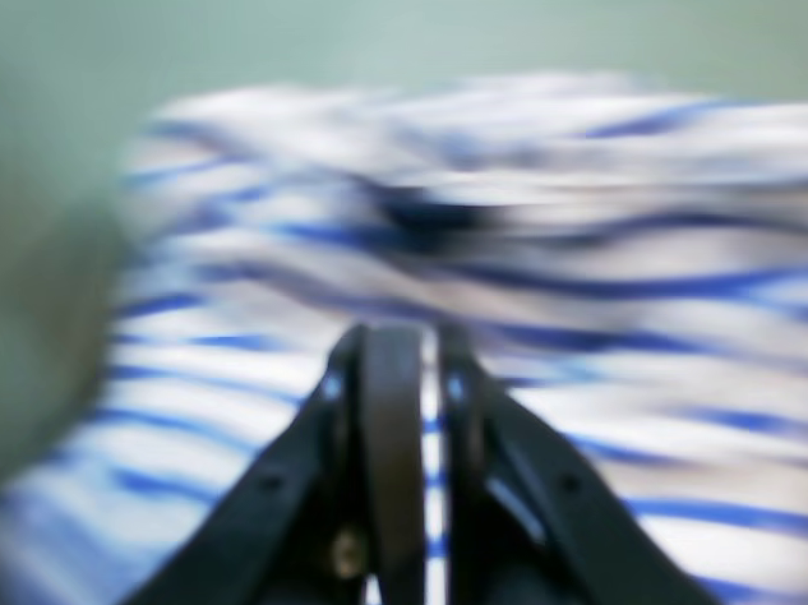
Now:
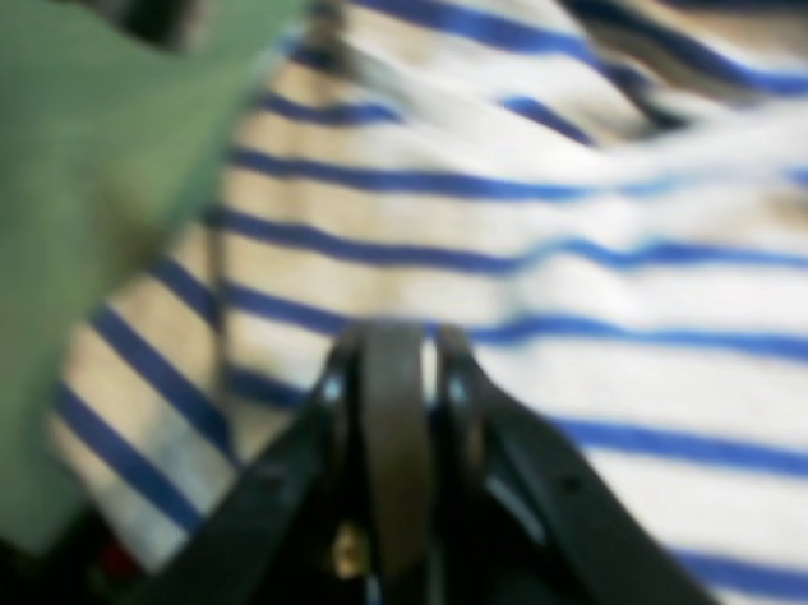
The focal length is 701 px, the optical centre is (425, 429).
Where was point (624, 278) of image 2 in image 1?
hidden
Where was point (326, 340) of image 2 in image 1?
hidden
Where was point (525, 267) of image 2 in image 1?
hidden
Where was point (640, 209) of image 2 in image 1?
hidden
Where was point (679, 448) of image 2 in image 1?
out of view
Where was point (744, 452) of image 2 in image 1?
out of view
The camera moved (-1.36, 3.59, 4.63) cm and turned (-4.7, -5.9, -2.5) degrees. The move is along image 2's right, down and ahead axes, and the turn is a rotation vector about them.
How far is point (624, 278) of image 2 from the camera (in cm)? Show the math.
Match in image 1: hidden, so can't triangulate
Estimated depth: about 17.6 cm
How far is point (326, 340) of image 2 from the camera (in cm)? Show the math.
Match in image 1: hidden, so can't triangulate
Estimated depth: about 18.7 cm
